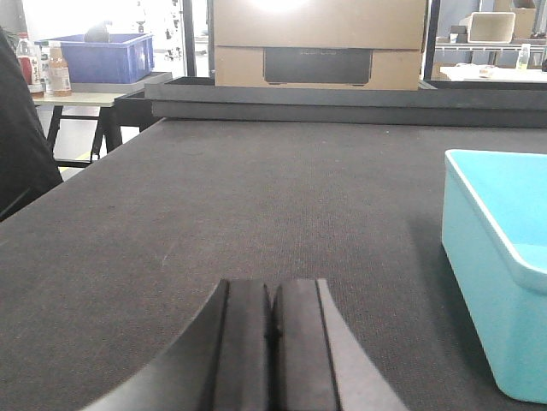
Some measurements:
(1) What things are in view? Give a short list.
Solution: Gripper fingers, dark tabletop, turquoise bin, cardboard box, blue crate, bottles, tables
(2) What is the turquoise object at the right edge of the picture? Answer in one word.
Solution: Bin
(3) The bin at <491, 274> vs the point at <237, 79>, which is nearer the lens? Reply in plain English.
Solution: The bin at <491, 274> is the nearer one.
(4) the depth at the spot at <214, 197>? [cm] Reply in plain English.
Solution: Close to 60cm.
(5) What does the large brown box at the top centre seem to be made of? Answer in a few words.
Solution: Cardboard
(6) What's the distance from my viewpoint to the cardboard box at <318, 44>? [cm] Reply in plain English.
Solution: Somewhere near 97cm.
